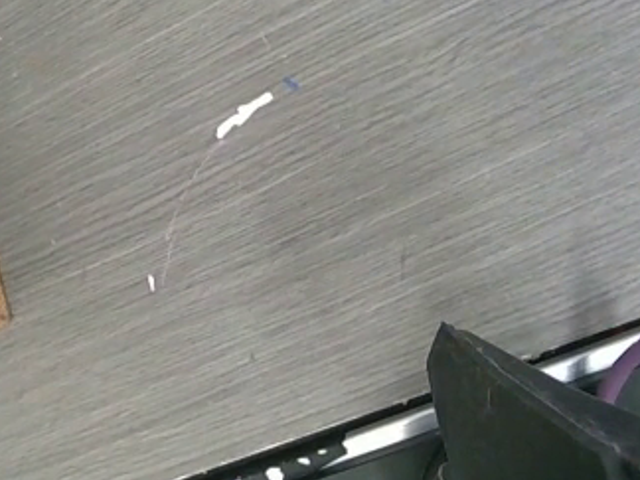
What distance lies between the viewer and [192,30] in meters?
0.356

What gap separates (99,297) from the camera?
37.3 centimetres

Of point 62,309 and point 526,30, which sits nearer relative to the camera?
point 526,30

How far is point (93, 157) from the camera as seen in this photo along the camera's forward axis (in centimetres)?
36.6

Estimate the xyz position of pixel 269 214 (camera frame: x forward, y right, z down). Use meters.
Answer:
(0.362, -0.024, -0.012)

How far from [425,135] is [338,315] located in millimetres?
90

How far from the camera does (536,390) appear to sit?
0.111 m

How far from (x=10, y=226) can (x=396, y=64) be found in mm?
201

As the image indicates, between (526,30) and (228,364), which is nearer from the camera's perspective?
(526,30)

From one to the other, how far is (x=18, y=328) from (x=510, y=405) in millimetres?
320

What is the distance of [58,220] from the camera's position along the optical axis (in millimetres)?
371

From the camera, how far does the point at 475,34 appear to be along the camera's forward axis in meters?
0.347

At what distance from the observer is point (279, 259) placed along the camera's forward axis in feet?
1.192

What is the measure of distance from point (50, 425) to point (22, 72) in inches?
7.03

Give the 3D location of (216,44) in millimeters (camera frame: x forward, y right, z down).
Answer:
(356, -48, -90)

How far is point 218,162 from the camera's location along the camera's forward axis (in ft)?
1.185

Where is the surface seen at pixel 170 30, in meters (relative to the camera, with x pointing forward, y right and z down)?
(0.357, -0.070, -0.097)

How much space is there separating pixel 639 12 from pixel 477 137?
0.081 m

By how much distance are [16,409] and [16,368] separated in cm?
2.2

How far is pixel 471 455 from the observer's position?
0.429ft
